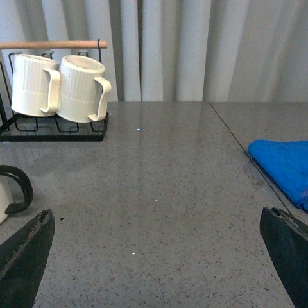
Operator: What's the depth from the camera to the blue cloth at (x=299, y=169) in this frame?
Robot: Approx. 373 mm.
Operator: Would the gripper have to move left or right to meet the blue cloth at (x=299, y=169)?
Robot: Right.
